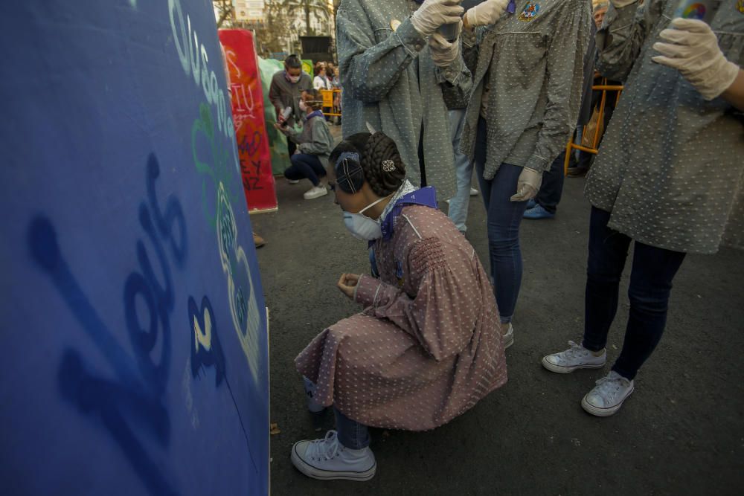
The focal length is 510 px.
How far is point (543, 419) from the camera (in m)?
1.731
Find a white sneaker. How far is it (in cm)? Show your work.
Position in the image: (332, 459)
Edge pixels: (292, 453), (376, 467)
Span in pixels = √((376 − 292)² + (467 − 453)²) = 85 px
Real span ≈ 25.6 cm
Depth = focal length × real span / span in pixels = 510 × 25.6 / 85 = 153.6 cm
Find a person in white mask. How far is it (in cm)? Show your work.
Position in the image: (398, 320)
Edge pixels: (368, 477), (392, 141)
Span in pixels = √((392 − 368)² + (477 − 141)²) = 337 px
Real span ≈ 91.2 cm
Depth = focal length × real span / span in pixels = 510 × 91.2 / 337 = 138.0 cm
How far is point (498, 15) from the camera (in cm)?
160.8
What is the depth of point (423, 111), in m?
1.744
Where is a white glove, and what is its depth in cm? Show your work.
Position in the image: (696, 56)
Edge pixels: (667, 28), (728, 88)
Span in pixels = √((728 − 667)² + (88 − 28)²) = 86 px
Real span ≈ 19.2 cm
Depth = focal length × real span / span in pixels = 510 × 19.2 / 86 = 113.9 cm
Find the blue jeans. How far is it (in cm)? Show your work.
Position in the image: (501, 227)
Edge pixels: (482, 119), (510, 321)
Span in pixels = √((510 − 482)² + (321 − 119)²) = 204 px
Real span ≈ 73.6 cm
Depth = focal length × real span / span in pixels = 510 × 73.6 / 204 = 184.0 cm
